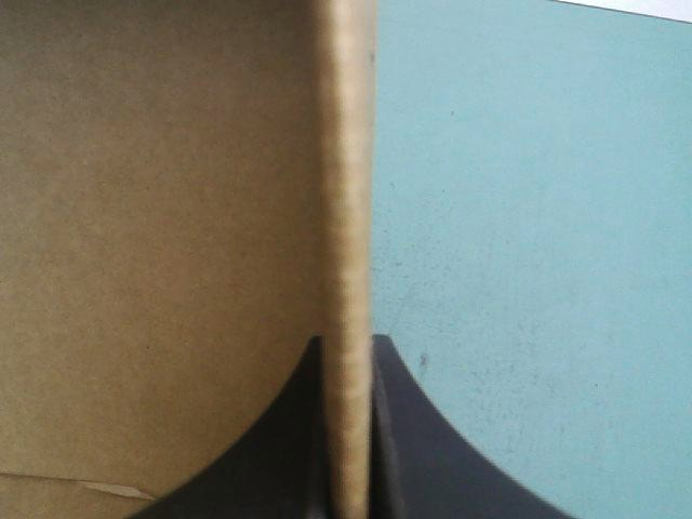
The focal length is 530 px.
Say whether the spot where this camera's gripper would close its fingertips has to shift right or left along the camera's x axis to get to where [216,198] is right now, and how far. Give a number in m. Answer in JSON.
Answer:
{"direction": "left", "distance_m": 0.039}

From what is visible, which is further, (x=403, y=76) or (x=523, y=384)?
(x=403, y=76)

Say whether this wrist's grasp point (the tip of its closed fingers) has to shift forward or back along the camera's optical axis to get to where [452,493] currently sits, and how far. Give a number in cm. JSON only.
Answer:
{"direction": "back", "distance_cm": 5.8}

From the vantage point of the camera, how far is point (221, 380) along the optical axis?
16.8 centimetres

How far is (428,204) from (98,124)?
0.324 m

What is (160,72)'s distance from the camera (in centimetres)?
14.8

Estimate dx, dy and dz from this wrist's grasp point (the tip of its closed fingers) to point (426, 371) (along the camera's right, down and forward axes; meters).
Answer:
(0.061, 0.072, 0.282)

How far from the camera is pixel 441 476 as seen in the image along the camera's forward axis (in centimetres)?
6.9

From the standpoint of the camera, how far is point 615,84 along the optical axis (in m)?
0.486

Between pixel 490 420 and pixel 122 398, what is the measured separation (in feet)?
0.979

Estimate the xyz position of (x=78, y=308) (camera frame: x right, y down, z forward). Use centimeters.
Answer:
(-8.3, 2.3, 16.7)

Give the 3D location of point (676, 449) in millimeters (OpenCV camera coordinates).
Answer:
(245, 159, 397)

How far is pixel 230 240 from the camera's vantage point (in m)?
0.159

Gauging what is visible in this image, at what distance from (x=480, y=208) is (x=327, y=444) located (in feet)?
1.281

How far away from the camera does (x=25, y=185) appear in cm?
15.7

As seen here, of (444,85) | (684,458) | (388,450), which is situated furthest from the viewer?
(444,85)

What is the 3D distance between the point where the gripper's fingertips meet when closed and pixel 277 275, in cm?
4.8

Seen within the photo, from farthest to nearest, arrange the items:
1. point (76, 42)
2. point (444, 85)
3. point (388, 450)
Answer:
point (444, 85), point (76, 42), point (388, 450)

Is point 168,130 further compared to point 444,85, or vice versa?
point 444,85

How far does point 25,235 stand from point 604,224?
423 mm

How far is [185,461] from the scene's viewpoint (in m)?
0.175

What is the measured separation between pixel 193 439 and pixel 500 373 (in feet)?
0.950

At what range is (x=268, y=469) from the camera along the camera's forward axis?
70 mm

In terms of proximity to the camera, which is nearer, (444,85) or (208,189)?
(208,189)

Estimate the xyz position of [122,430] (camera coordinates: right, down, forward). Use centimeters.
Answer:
(-7.2, 6.4, 17.6)

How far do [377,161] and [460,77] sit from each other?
4.45 inches

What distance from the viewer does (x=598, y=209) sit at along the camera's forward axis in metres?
0.451
